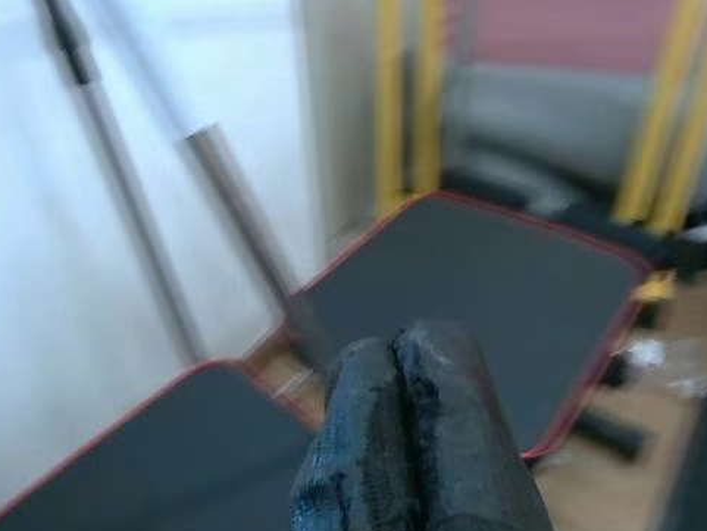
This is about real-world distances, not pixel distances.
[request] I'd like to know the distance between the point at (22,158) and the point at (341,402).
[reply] It's about 67.0 centimeters.
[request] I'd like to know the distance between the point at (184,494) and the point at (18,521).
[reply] It's about 12.0 centimeters.
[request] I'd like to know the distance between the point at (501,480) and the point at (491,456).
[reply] It's about 0.3 centimeters.
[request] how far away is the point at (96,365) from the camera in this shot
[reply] About 80.7 centimeters.
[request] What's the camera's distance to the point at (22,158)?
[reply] It's roughly 63.4 centimeters from the lens.
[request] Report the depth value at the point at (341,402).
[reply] Looks like 7.8 centimeters.
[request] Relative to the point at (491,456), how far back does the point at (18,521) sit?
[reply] 37.2 centimeters more distance.
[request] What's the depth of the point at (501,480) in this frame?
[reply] 6.6 centimeters, roughly.
